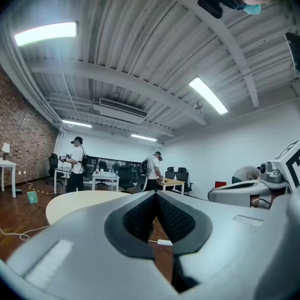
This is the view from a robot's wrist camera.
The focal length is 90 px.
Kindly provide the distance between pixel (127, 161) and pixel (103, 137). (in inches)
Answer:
Estimated: 70.7 in.
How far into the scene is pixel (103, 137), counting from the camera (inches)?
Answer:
172.8 in from the camera.
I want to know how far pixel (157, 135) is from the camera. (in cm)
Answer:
Roughly 507.7 cm from the viewpoint.
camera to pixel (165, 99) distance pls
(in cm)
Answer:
Maybe 186.0 cm.
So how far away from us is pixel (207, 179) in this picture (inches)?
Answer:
Its depth is about 99.9 in.
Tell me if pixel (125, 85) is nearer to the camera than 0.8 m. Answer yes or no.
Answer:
No
